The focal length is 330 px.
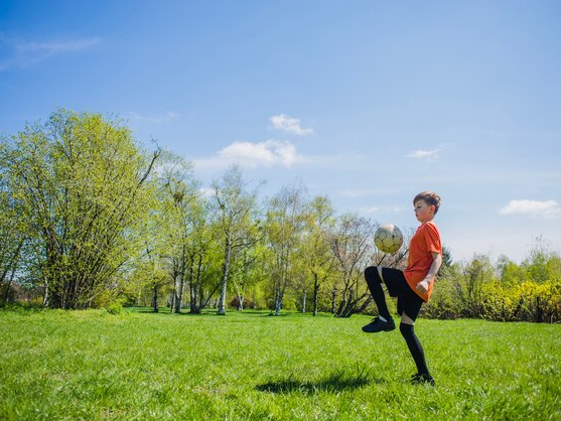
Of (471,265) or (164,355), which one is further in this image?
(471,265)

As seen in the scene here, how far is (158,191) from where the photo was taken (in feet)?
79.1

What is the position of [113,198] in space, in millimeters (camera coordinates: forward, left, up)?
(19773, 9950, 675)

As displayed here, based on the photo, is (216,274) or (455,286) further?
(216,274)

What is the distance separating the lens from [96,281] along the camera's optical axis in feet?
65.0

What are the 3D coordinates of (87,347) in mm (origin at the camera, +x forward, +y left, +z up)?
(6890, 4007, -2858)

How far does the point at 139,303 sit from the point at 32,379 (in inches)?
3205

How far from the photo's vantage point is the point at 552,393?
161 inches

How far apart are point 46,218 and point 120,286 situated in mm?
5973

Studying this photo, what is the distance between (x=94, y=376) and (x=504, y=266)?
279 ft

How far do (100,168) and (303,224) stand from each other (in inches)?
1001

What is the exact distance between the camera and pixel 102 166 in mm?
20196

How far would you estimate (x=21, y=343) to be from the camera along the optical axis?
6993mm

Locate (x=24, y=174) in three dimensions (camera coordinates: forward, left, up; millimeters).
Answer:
(18948, 14528, 2018)

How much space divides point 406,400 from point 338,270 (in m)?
35.1

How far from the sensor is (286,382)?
4728 millimetres

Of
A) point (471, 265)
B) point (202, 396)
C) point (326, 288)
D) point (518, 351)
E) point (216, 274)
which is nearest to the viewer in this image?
point (202, 396)

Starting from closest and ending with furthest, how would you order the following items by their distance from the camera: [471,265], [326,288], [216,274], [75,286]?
1. [75,286]
2. [471,265]
3. [326,288]
4. [216,274]

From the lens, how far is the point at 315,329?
13948 millimetres

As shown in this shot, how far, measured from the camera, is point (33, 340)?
751cm

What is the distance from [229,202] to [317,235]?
11.1 meters

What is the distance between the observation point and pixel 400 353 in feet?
23.8
